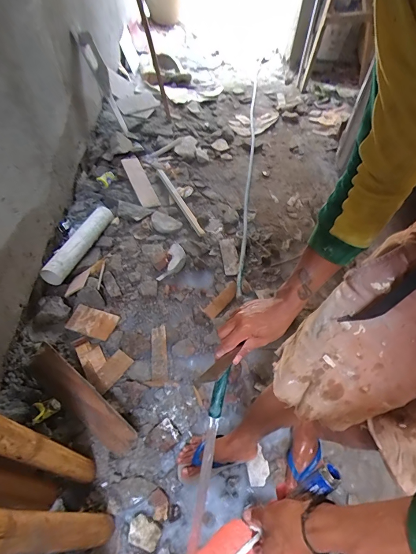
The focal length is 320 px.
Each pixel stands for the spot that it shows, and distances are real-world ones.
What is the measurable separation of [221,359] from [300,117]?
95.93 inches

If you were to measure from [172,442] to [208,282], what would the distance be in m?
0.659

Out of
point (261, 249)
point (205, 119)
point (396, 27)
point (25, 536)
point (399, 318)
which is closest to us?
point (396, 27)

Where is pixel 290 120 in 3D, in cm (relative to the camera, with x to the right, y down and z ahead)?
(61.3, -116.5, 237.7)

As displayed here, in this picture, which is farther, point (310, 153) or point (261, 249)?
point (310, 153)

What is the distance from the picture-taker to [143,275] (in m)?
1.389

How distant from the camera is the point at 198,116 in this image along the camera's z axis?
2.324 meters

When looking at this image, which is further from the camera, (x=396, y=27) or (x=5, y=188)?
(x=5, y=188)

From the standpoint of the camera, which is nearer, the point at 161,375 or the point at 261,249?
the point at 161,375

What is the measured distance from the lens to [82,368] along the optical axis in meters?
1.131

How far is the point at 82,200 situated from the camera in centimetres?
170.3

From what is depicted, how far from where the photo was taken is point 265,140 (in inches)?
86.36

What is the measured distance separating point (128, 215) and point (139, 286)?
18.53 inches

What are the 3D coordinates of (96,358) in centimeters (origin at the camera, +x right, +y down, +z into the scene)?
(-40.0, 29.3, 114.1)

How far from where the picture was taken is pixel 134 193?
171.0cm

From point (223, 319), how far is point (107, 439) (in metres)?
0.570

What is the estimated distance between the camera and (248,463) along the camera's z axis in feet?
3.164

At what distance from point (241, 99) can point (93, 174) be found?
144.9 cm

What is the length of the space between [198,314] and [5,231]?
0.728m

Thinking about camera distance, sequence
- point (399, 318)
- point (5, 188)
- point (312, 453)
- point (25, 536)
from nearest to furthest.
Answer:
1. point (399, 318)
2. point (25, 536)
3. point (312, 453)
4. point (5, 188)

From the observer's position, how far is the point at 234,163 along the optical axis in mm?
1956

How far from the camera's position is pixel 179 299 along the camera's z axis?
1330 mm

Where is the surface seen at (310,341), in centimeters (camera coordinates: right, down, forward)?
(18.7, 11.8, 58.5)
